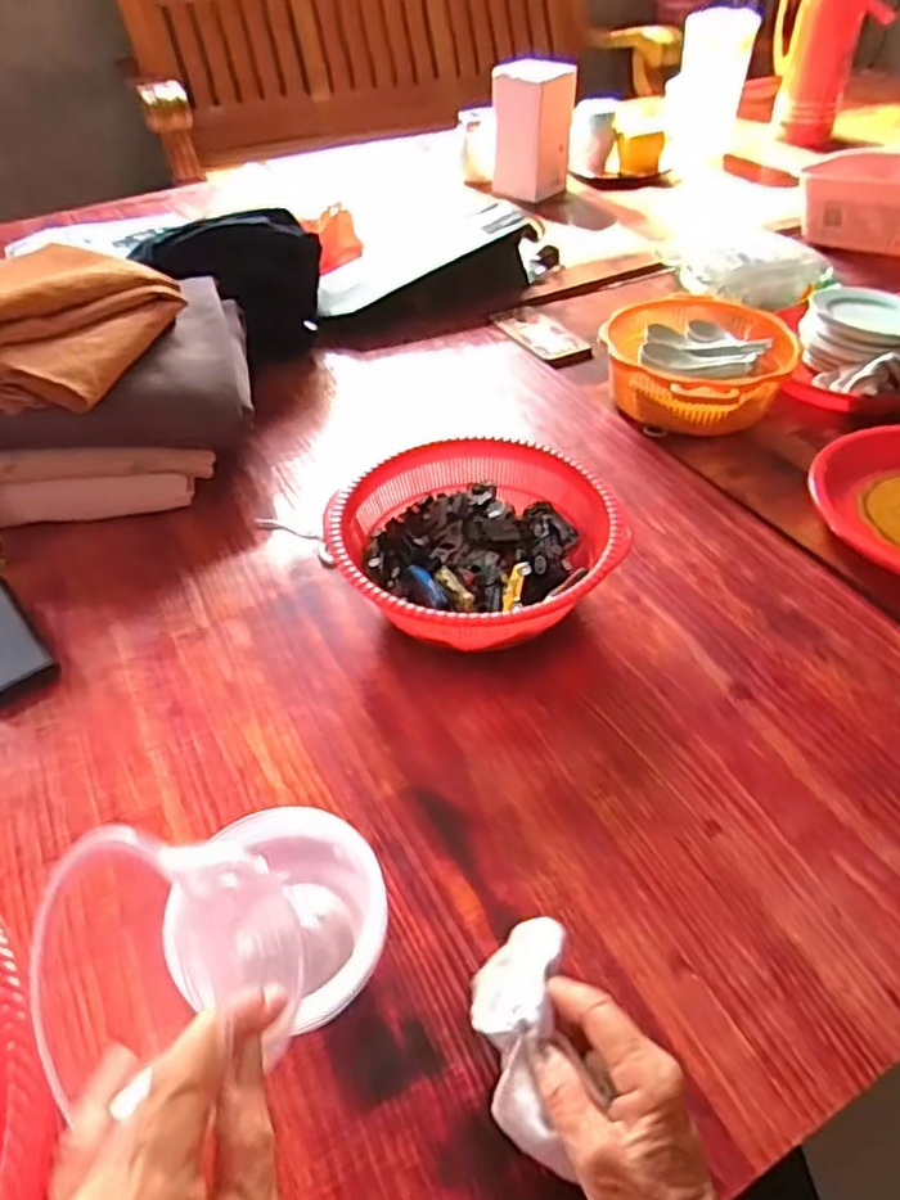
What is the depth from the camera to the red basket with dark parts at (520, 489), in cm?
66.4
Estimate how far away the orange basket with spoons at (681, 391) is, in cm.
87.4
